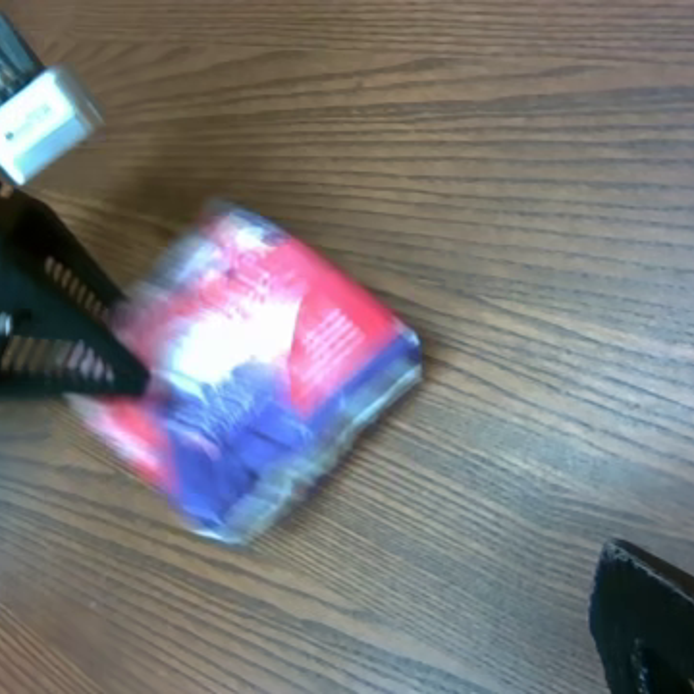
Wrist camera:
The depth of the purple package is 28 cm.
